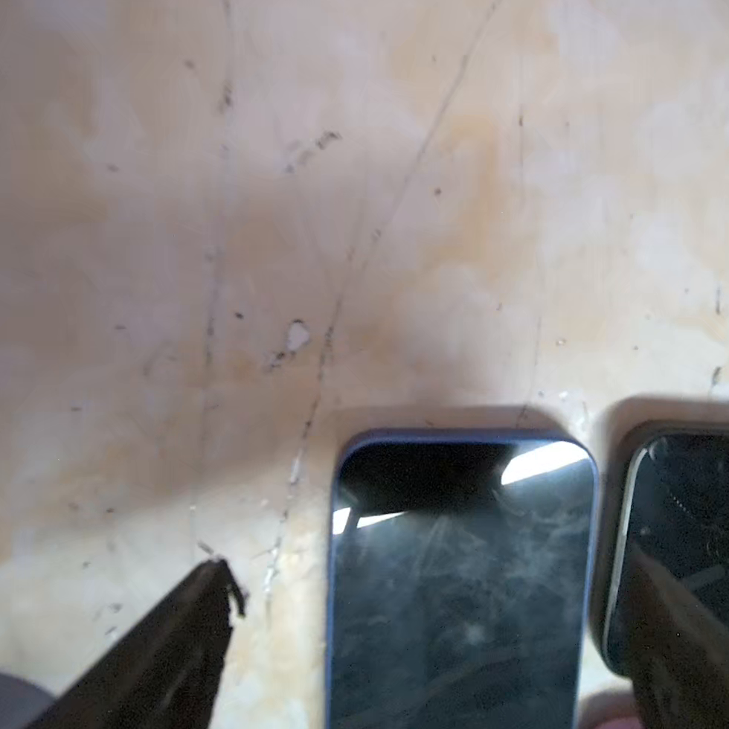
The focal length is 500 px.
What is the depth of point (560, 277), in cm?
14.1
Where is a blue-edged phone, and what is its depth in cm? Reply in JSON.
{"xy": [460, 599], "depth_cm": 13.7}
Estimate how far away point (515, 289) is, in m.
0.139
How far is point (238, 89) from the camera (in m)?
0.124
